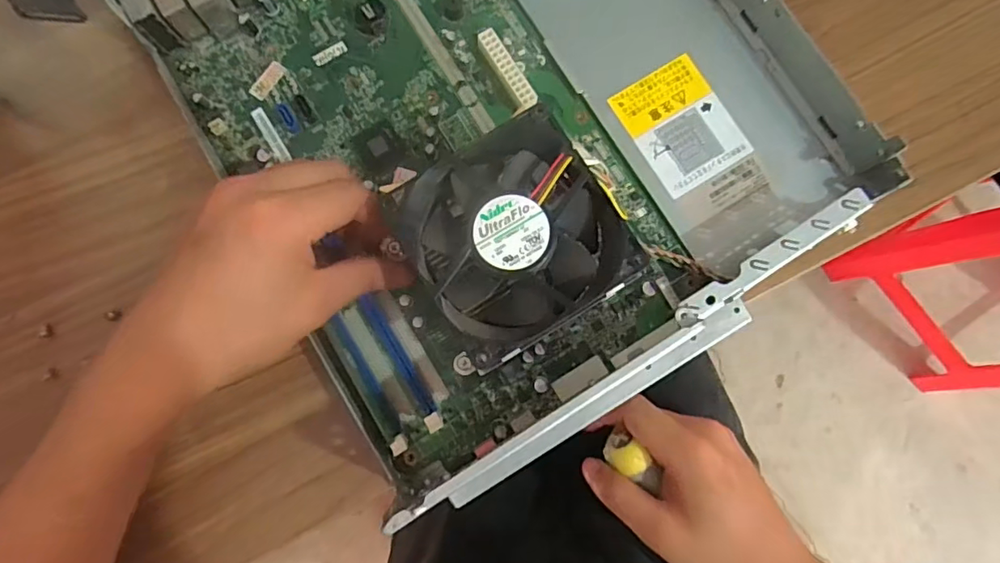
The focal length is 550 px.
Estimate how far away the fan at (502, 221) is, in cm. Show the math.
Endpoints: (429, 292), (600, 179)
Real size: about 9.6 cm
Size in pixels = sqrt((600 - 429)^2 + (292 - 179)^2) = 205 px
Depth = focal length * real size / size in pixels = 550 * 9.6 / 205 = 25.8 cm
